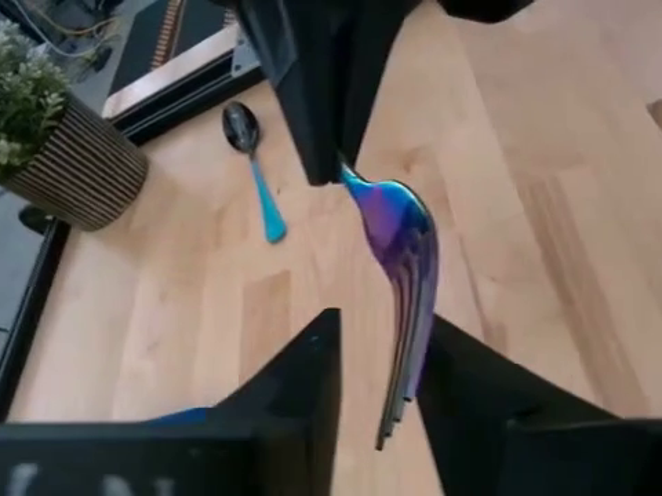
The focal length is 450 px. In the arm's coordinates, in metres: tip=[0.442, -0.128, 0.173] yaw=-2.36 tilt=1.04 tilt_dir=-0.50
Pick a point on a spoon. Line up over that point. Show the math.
Spoon: pixel (242, 128)
Spot straight below the gripper: (510, 460)
Offset right in the image ≈ -0.205 m
Offset up in the image ≈ 0.347 m
Image right, in the arm's axes = (cos(yaw), sin(yaw)) = (cos(-2.36), sin(-2.36)) = (-0.710, -0.704)
Image up, in the arm's axes = (-sin(yaw), cos(yaw)) = (0.704, -0.710)
Move = offset right · image right + offset up · image up = -0.205 · (-0.710, -0.704) + 0.347 · (0.704, -0.710) = (0.390, -0.102) m
New position = tip + move = (0.442, -0.128) + (0.390, -0.102) = (0.832, -0.230) m
Distance to move = √(0.390² + (-0.102)²) = 0.403 m
Lined up already (within 0.02 m)? 0.403 ≥ 0.02, so no
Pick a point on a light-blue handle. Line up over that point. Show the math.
Light-blue handle: pixel (275, 226)
Spot straight below the gripper: (510, 460)
Offset right in the image ≈ -0.164 m
Offset up in the image ≈ 0.212 m
Image right, in the arm's axes = (cos(yaw), sin(yaw)) = (cos(-2.36), sin(-2.36)) = (-0.710, -0.704)
Image up, in the arm's axes = (-sin(yaw), cos(yaw)) = (0.704, -0.710)
Move = offset right · image right + offset up · image up = -0.164 · (-0.710, -0.704) + 0.212 · (0.704, -0.710) = (0.266, -0.035) m
New position = tip + move = (0.442, -0.128) + (0.266, -0.035) = (0.708, -0.163) m
Distance to move = √(0.266² + (-0.035)²) = 0.268 m
Lined up already (within 0.02 m)? 0.268 ≥ 0.02, so no
